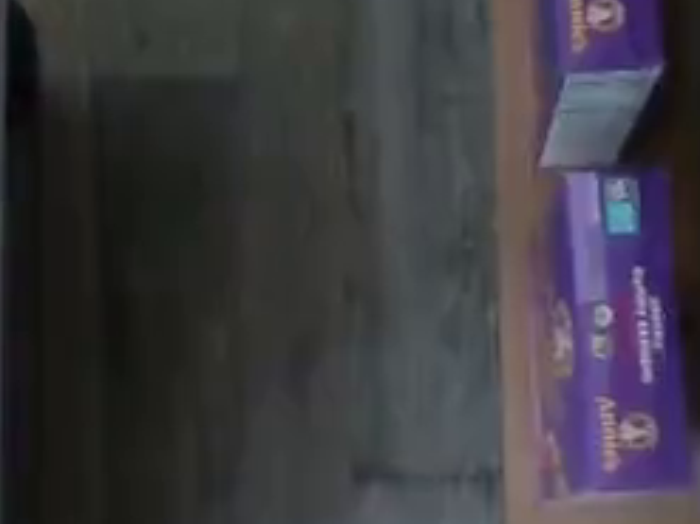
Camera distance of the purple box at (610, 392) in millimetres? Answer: 718 mm
